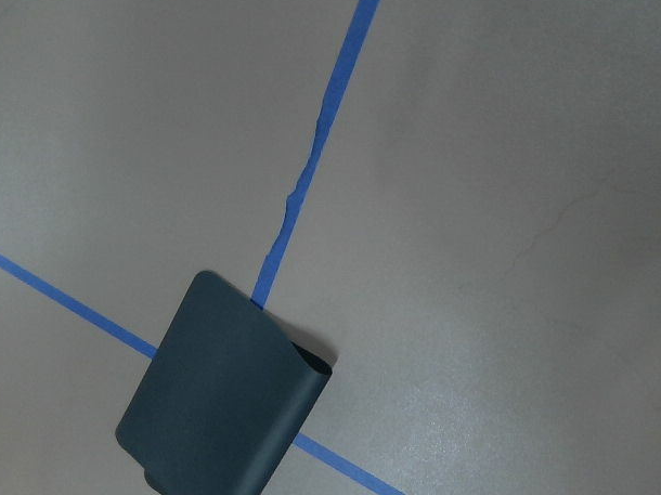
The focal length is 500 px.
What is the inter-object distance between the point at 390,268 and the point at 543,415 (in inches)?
4.37

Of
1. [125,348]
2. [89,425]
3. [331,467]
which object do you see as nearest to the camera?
[331,467]

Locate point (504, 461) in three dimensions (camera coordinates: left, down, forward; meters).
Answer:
(-0.096, 0.118, 0.273)

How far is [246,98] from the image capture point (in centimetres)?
28.1

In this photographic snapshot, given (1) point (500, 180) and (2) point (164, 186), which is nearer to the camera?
(1) point (500, 180)

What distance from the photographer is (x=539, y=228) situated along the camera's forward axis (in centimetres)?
24.4

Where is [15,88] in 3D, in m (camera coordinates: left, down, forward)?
(0.212, -0.107, 0.336)

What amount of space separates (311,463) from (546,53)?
26.6 cm

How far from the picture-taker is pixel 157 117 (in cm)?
30.4

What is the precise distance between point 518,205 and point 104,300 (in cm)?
27.4

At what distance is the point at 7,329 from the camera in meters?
0.385

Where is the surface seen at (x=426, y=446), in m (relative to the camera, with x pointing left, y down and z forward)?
(-0.055, 0.115, 0.287)

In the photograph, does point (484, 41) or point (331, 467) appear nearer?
point (484, 41)

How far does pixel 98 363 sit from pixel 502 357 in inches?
10.89

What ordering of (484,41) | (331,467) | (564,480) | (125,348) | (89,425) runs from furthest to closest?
1. (89,425)
2. (125,348)
3. (331,467)
4. (564,480)
5. (484,41)

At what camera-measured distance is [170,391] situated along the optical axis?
334mm

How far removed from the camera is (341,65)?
0.851ft

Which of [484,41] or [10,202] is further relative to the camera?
[10,202]

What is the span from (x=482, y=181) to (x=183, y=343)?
0.211 m

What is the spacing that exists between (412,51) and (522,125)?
0.065m

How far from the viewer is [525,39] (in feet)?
0.754

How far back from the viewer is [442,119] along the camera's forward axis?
9.79 inches

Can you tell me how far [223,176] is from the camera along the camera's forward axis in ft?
0.971
